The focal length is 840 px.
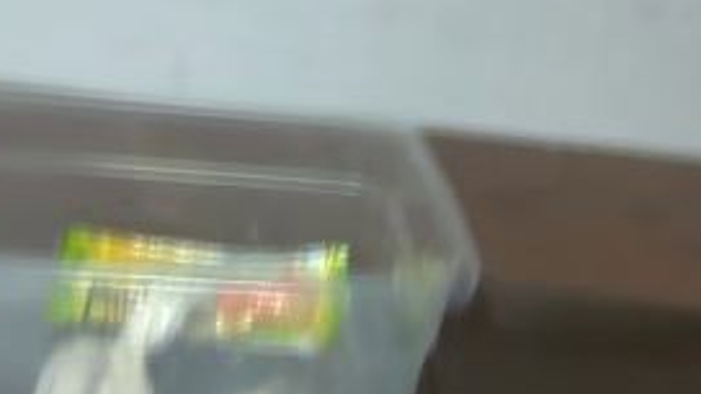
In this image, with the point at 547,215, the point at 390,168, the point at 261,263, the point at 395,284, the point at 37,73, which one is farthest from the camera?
the point at 37,73

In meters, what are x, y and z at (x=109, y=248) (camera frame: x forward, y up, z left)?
(0.374, -0.023, 0.109)

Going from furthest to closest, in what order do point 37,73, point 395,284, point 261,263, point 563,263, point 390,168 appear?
1. point 37,73
2. point 563,263
3. point 261,263
4. point 390,168
5. point 395,284

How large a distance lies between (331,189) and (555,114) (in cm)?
30.6

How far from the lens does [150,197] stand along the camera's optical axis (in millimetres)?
386

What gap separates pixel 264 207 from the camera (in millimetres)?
390

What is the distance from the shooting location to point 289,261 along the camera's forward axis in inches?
15.56

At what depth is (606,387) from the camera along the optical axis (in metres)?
0.40

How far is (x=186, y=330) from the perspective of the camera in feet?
1.03

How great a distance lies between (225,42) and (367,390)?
35.2 centimetres

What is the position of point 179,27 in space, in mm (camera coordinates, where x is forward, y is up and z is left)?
(585, 121, 122)

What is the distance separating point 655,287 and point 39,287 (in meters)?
0.35

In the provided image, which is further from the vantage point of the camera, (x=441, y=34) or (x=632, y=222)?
(x=441, y=34)

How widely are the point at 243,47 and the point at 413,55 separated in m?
0.12

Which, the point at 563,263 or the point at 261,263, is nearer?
the point at 261,263

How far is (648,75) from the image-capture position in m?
0.63

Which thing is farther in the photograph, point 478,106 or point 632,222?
point 478,106

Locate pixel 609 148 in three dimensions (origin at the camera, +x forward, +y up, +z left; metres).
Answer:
(0.656, 0.038, -0.198)

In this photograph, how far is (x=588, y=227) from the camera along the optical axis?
0.54m

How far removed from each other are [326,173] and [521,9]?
278 millimetres

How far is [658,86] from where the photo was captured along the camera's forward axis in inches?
24.93

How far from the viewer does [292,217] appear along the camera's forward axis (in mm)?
393

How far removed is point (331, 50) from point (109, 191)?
0.853 ft
